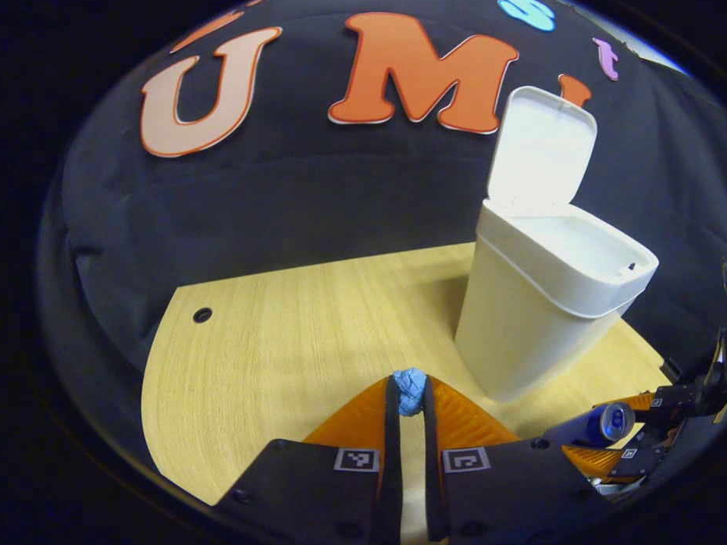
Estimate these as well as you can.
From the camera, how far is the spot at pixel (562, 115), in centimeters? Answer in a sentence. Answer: The estimated depth of the spot at pixel (562, 115) from the camera is 18.7 cm.
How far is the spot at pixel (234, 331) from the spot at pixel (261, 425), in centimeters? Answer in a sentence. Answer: Taking depth into account, the spot at pixel (234, 331) and the spot at pixel (261, 425) are 25.5 cm apart.
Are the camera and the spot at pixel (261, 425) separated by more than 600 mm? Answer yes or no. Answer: No.
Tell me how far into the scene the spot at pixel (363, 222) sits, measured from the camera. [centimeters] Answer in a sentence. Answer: The spot at pixel (363, 222) sits 60.5 cm from the camera.
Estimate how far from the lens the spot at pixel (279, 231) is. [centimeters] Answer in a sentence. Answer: The z-distance from the camera to the spot at pixel (279, 231) is 57.6 cm.
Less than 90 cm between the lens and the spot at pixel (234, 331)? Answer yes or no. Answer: Yes.
